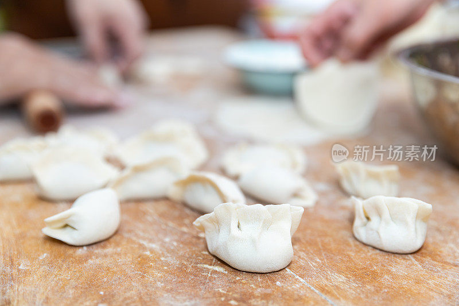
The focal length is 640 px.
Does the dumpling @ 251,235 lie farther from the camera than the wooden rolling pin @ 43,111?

no

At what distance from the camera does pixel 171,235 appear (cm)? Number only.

38.2

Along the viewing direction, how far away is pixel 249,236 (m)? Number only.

0.358

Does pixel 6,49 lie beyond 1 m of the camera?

no

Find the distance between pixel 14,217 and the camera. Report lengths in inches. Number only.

15.5

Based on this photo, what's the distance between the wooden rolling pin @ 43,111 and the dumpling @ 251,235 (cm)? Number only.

21.9

